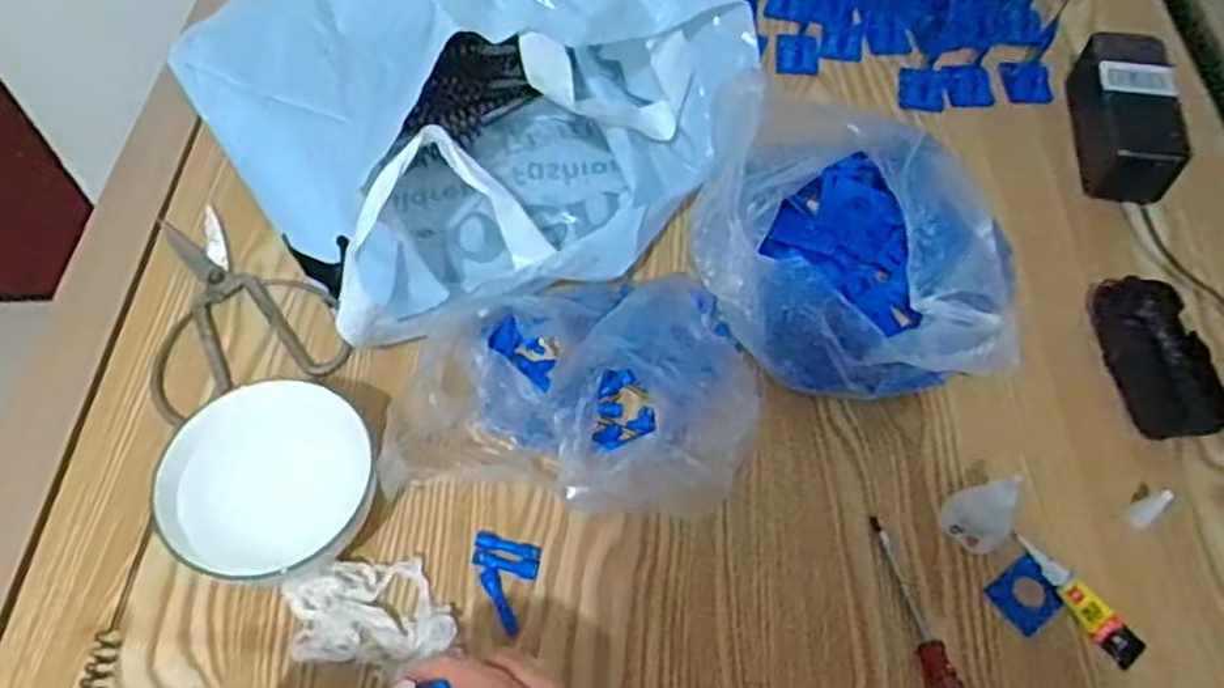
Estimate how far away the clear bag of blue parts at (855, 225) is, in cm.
55.7
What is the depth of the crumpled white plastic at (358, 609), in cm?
47.0
